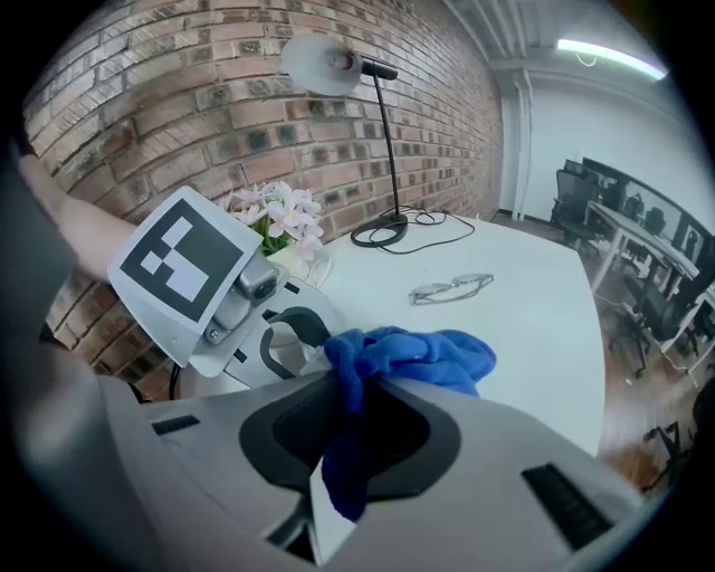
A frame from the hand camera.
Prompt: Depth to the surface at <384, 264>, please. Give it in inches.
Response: Approximately 13.0 in.

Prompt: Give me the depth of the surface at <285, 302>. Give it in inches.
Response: About 5.5 in.

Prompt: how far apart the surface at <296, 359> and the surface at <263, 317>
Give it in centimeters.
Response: Around 9.1 cm, point to point.

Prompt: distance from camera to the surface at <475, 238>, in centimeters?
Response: It's about 36.0 cm away.

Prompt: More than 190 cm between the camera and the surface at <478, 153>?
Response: nope

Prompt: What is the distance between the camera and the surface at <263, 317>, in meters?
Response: The surface at <263, 317> sits about 0.129 m away.

